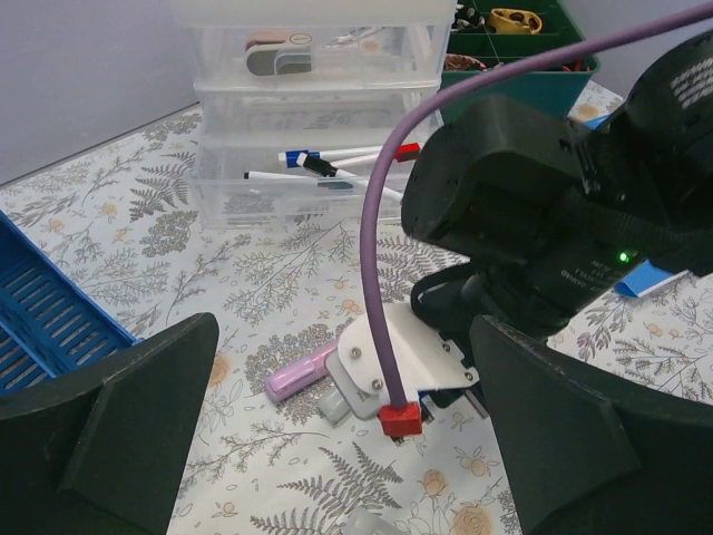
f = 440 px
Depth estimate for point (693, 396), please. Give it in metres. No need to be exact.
Around 0.39 m.

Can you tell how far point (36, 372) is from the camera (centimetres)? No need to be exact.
Around 39 cm.

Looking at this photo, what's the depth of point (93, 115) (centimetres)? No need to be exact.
Around 56 cm.

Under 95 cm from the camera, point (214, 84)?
Yep.

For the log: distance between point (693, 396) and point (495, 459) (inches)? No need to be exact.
Around 8 in.

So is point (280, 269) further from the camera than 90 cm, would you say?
Nope.

